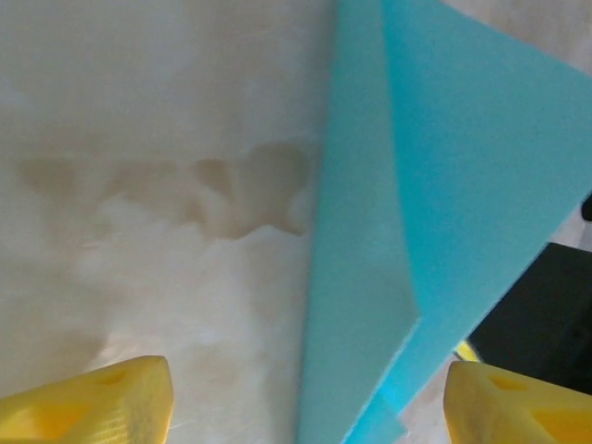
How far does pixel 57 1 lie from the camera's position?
7.4cm

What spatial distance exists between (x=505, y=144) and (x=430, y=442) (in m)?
0.258

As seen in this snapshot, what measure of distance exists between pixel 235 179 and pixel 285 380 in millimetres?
77

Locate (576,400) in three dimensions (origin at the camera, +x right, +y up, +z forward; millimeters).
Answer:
(46, -29, 71)

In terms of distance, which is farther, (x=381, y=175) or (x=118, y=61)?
(x=381, y=175)

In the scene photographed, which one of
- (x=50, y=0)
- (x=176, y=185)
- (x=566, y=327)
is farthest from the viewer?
(x=566, y=327)

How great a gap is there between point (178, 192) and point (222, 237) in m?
0.019

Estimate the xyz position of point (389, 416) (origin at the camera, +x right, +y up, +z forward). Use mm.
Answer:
(28, -58, 133)

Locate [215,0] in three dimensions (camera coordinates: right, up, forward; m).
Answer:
(-0.017, 0.048, 0.096)

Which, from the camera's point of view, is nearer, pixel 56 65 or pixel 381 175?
pixel 56 65

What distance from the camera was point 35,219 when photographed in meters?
0.081

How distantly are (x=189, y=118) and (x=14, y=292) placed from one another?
0.158ft

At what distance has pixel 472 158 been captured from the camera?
0.368ft

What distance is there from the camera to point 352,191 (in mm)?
124

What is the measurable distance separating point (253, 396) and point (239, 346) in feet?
0.074

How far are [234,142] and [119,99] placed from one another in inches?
1.20

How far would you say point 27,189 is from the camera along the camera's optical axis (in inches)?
3.10

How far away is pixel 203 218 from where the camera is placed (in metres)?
0.109

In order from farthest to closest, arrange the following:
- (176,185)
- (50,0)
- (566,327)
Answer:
(566,327)
(176,185)
(50,0)

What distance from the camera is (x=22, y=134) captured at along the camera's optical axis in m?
0.076

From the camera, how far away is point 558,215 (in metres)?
0.107

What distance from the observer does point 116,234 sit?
93 mm
